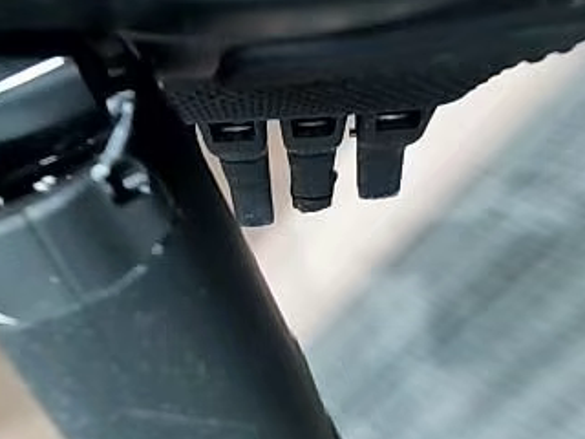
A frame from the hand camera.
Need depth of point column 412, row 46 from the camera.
about 6.3cm
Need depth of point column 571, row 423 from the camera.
about 55.3cm
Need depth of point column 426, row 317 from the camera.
about 63.7cm
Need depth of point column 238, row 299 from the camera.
about 6.3cm
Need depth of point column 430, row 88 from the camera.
about 7.7cm
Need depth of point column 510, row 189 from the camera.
about 61.7cm
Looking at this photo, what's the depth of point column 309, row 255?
about 66.3cm
